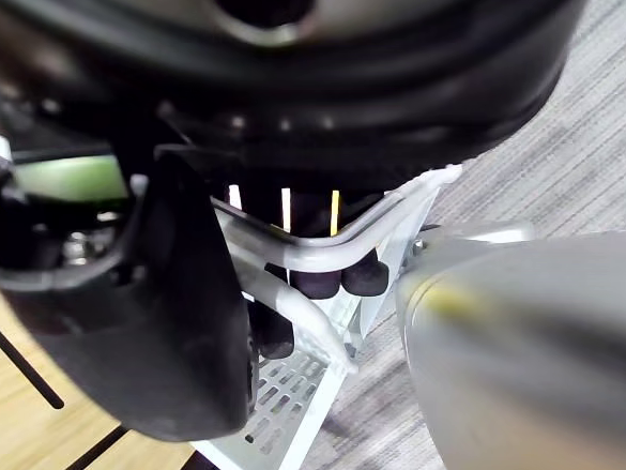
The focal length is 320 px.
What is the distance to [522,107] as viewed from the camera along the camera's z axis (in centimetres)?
5.6

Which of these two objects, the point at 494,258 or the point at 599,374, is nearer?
the point at 599,374

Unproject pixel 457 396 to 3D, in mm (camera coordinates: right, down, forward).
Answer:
(58, 65, 128)

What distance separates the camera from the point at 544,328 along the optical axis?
11.3 centimetres

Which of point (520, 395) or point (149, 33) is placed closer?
point (149, 33)

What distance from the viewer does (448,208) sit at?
64.3 cm

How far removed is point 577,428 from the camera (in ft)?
0.282

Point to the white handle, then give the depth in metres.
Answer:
(337, 247), 0.090 metres

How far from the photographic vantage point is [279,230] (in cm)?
8.8

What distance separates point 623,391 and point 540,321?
1.35 inches

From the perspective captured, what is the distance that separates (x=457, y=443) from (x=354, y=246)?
0.094m

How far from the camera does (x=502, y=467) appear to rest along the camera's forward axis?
0.104 m

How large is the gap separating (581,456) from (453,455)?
52 millimetres

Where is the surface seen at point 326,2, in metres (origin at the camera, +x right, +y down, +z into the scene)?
(0.002, -0.027, 0.038)

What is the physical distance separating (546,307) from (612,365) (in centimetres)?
3.1

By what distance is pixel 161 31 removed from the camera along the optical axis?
0.127 ft

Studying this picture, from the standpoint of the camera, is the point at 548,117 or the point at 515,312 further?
the point at 548,117

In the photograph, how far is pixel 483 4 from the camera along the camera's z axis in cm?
3.9
